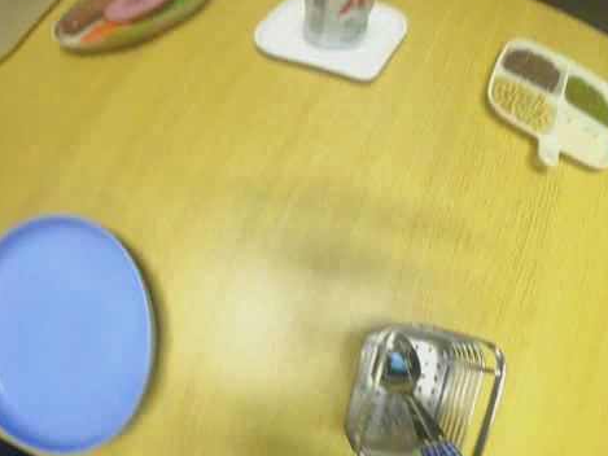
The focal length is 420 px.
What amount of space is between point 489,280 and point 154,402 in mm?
294

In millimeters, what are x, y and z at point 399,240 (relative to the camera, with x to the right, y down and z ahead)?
(76, 10, 334)

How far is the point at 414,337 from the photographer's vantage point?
301mm

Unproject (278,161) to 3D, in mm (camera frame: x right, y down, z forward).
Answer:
(-23, -66, 360)

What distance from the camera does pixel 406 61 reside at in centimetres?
39.8

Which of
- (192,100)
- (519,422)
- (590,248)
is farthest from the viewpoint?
(192,100)

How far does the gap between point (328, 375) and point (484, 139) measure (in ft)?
0.914

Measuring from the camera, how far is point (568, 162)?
0.363m

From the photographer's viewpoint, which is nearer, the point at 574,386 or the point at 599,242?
the point at 574,386

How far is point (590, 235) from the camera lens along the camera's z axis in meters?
0.337

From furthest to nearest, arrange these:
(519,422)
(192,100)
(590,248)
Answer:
(192,100), (590,248), (519,422)

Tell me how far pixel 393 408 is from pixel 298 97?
319 millimetres

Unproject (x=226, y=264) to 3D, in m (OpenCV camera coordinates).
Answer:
(-0.061, 0.031, 0.330)

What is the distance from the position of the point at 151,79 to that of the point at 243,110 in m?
0.120

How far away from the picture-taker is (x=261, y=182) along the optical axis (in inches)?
13.94

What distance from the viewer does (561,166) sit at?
361 mm

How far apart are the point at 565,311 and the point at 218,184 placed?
12.74 inches

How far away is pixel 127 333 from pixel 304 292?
5.67 inches

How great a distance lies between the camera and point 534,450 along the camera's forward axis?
0.902 ft

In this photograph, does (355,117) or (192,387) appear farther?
(355,117)

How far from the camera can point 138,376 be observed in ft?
0.929

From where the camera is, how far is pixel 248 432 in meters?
0.287
